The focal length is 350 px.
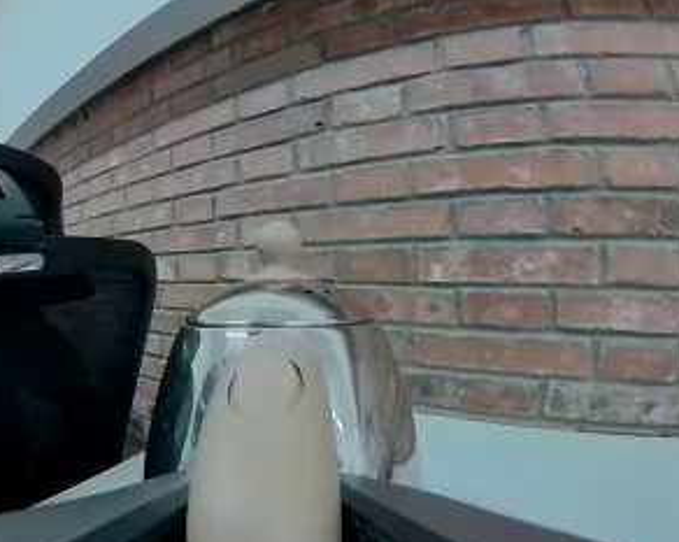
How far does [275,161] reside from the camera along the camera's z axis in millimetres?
592

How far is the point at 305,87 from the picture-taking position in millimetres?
563

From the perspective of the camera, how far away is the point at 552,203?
0.434 m

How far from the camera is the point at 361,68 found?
524 millimetres

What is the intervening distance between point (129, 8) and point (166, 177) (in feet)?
1.201

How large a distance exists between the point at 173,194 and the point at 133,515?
73.9cm

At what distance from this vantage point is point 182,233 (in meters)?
0.686

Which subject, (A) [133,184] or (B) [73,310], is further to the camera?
(A) [133,184]

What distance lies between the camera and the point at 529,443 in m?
0.397

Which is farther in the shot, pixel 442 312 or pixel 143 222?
pixel 143 222

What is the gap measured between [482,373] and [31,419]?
22.78 inches

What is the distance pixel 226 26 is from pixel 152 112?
264 mm

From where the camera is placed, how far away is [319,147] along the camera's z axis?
1.833 ft

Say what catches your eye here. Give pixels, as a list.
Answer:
- beige handle (263, 538)

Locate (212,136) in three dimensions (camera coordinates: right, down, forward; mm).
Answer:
(-242, -270, 645)

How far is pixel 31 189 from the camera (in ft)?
1.044

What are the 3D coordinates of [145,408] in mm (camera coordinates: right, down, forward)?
(-490, 352, 771)

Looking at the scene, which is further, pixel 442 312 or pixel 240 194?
pixel 240 194
